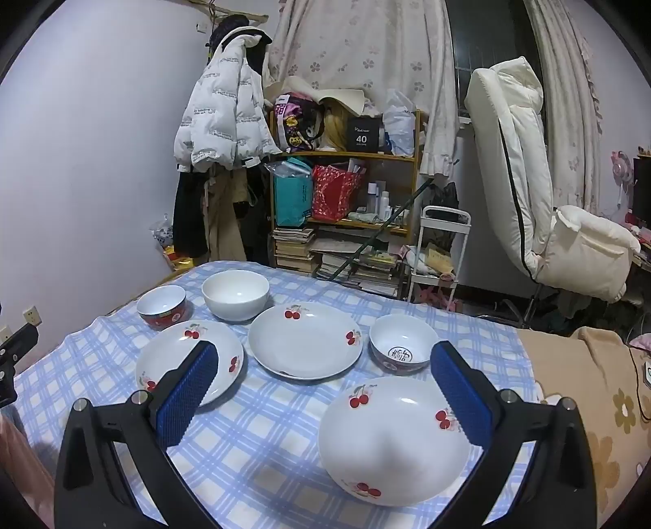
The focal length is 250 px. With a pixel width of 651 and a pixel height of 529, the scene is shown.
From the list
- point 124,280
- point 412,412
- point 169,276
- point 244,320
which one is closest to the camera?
point 412,412

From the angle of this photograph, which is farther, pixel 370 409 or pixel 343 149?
pixel 343 149

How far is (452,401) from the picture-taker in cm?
7.6

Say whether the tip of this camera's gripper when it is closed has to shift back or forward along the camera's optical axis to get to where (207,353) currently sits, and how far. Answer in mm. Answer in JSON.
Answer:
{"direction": "back", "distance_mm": 38}

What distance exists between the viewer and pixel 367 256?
1.19 m

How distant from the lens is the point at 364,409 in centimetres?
29.9

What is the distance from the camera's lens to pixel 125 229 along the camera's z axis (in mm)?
998

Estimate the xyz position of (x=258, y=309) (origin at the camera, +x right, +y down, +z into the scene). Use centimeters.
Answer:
(-12.3, 7.3, 45.6)

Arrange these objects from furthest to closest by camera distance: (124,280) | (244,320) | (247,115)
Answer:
(124,280), (247,115), (244,320)

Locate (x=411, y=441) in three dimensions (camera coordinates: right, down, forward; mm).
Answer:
(109, 216, 248)

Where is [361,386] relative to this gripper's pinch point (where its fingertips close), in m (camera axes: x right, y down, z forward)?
(0.050, 0.123, 0.186)

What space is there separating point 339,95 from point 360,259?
873mm

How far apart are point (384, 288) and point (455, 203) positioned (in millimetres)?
564

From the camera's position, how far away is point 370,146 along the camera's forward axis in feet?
3.28

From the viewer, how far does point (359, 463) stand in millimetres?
226

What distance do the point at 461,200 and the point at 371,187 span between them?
0.51 metres

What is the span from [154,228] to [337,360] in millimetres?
1228

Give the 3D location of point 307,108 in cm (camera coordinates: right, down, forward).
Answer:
(-8.0, -74.9, 98.6)

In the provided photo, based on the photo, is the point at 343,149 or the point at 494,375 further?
the point at 343,149

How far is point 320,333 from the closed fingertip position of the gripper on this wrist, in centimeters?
32.4

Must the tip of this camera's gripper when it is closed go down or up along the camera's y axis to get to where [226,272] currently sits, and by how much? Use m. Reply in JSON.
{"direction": "up", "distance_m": 0.031}

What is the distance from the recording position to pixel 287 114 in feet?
3.23

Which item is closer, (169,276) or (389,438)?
(389,438)

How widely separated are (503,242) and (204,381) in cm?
94.4

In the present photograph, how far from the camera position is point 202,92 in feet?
2.51

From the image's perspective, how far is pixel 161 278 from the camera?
4.187 ft

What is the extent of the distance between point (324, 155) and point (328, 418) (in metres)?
1.06
